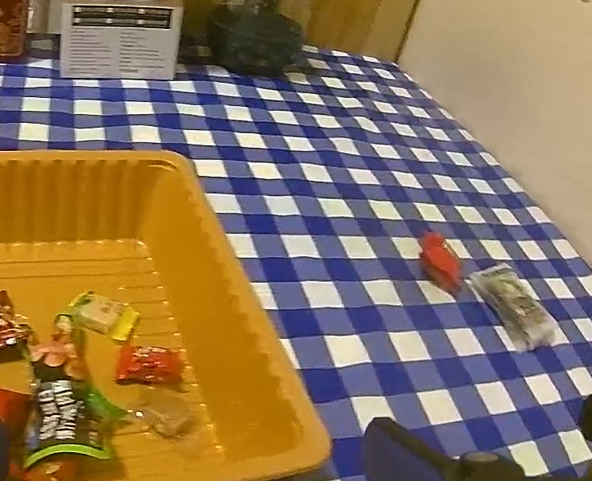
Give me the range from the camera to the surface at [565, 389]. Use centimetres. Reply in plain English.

Somewhere near 45.4 centimetres.

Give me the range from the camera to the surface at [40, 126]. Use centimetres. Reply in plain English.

Somewhere near 53.7 centimetres.

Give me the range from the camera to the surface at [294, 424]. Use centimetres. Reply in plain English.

Somewhere near 29.0 centimetres.

